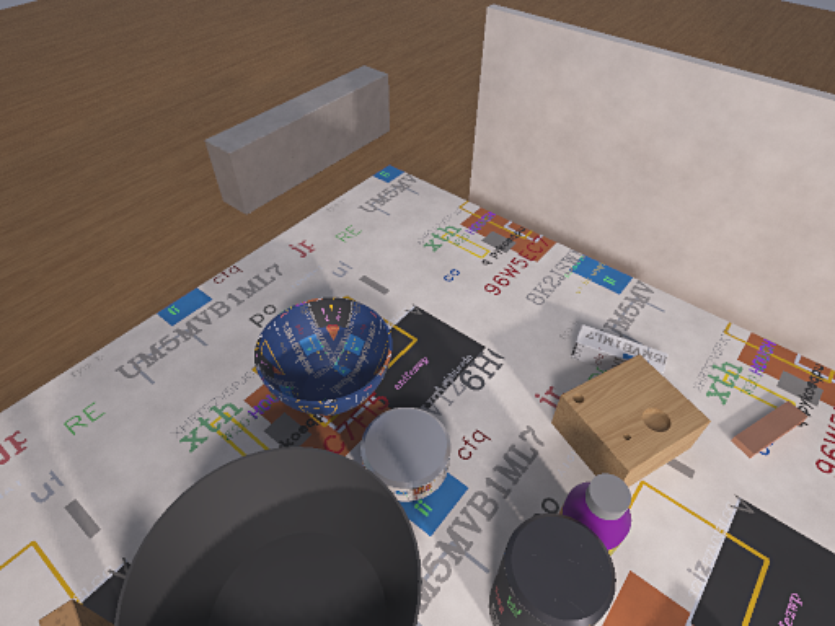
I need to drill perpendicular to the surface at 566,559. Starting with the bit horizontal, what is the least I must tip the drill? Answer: 90°
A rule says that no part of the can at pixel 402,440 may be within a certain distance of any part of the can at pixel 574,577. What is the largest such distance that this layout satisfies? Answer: 9.0 cm
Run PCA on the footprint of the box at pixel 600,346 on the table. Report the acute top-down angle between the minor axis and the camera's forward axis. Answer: 26°
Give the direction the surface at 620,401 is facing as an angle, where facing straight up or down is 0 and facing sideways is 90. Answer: 0°
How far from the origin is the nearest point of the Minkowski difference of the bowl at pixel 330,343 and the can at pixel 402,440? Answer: 2.0 cm
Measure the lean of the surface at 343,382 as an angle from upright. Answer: 90°
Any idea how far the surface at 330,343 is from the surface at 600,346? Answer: 30.1 cm
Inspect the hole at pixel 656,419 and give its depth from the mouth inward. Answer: 0.9 cm
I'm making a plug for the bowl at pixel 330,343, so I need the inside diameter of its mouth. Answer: 13.0 cm
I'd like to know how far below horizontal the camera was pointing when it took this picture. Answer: 47°
